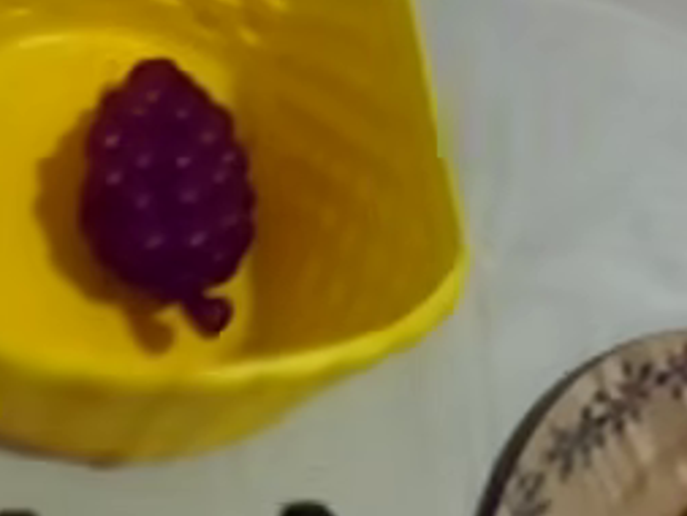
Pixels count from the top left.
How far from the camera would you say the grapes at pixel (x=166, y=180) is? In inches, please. 15.6 in
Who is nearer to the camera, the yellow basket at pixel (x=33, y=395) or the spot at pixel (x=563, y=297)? the yellow basket at pixel (x=33, y=395)
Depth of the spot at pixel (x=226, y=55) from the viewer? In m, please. 0.478 m
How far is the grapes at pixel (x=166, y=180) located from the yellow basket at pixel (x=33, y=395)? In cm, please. 12.8 cm
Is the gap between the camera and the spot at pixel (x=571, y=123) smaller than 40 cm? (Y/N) N
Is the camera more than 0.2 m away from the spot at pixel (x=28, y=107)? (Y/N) Y
